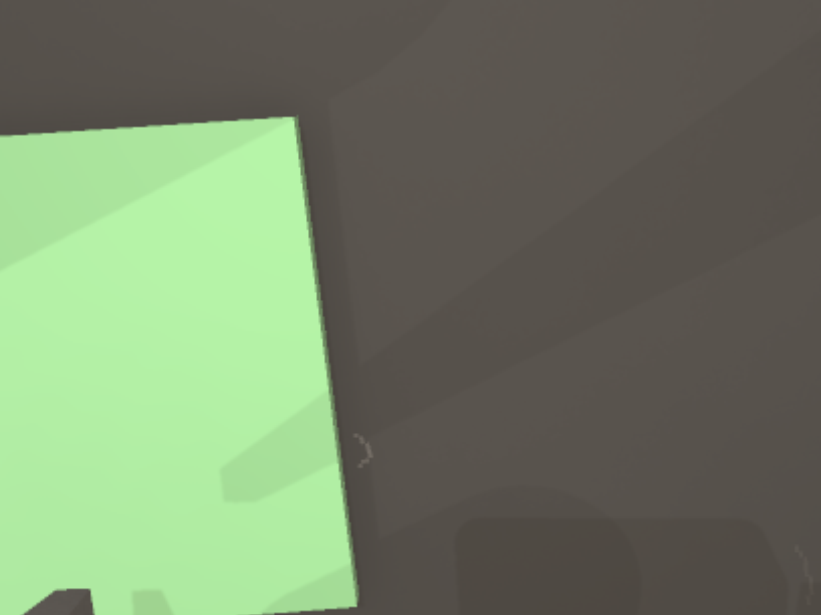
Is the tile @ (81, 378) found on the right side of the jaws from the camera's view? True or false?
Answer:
false
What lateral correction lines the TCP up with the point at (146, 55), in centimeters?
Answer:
left: 4.1 centimeters
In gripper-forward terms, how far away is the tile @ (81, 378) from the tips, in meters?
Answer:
0.014 meters
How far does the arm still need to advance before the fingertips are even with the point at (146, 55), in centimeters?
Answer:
1.7 centimeters
